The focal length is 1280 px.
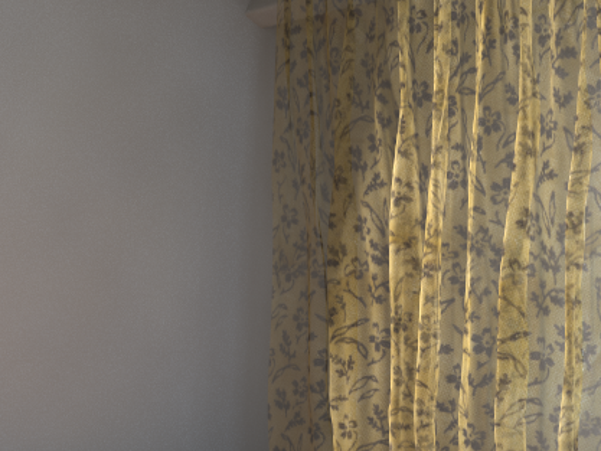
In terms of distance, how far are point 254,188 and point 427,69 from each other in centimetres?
947

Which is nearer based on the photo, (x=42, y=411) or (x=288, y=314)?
(x=42, y=411)

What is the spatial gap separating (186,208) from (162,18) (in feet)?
3.11

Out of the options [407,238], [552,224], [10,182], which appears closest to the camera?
[10,182]

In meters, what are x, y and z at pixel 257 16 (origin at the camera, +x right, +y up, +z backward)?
(-0.22, 1.07, -6.47)

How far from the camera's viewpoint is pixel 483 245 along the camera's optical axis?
1468cm

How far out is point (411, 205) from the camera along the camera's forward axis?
23.8 m

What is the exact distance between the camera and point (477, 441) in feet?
47.3

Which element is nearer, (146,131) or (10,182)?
(10,182)

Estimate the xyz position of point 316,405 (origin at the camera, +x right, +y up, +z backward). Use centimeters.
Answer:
(18, -224, -1641)

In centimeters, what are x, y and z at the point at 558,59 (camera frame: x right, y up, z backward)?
(272, 176, -1364)

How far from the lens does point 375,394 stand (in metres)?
15.5

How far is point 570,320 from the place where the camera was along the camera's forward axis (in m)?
20.0

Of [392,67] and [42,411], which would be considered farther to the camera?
[392,67]

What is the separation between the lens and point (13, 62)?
18.8 feet

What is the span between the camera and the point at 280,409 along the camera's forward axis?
1660cm

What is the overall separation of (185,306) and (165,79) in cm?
111

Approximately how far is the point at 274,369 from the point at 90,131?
10.9 metres

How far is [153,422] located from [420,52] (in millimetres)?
10239

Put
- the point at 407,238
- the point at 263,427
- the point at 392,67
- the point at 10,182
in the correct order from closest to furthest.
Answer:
the point at 10,182
the point at 263,427
the point at 392,67
the point at 407,238

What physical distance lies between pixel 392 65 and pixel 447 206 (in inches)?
79.6

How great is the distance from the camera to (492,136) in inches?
579

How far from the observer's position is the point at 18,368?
226 inches
